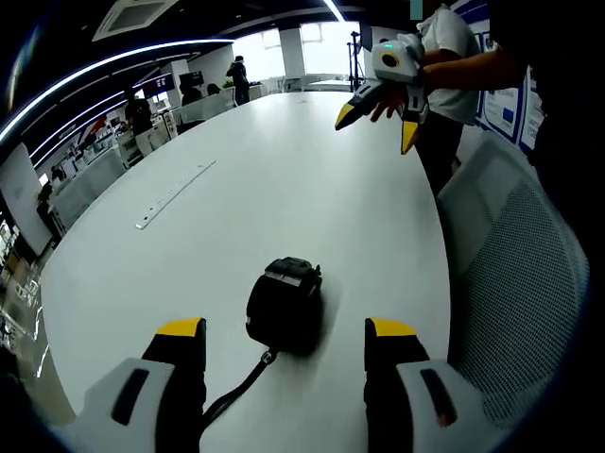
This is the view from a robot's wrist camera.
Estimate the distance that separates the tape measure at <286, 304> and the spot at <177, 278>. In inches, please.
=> 8
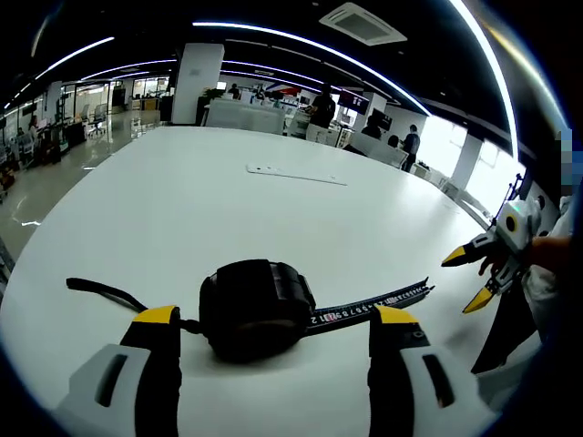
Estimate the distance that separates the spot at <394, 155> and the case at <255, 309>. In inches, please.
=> 82
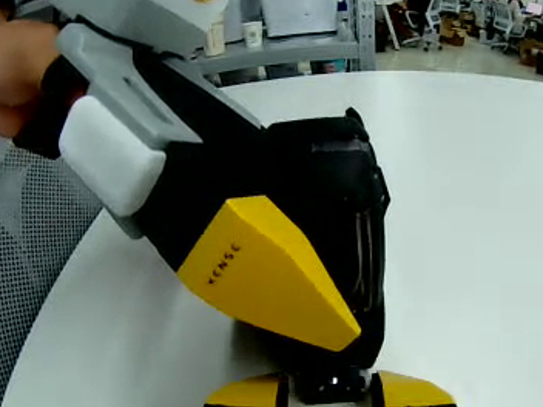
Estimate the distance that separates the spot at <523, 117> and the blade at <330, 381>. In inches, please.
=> 14
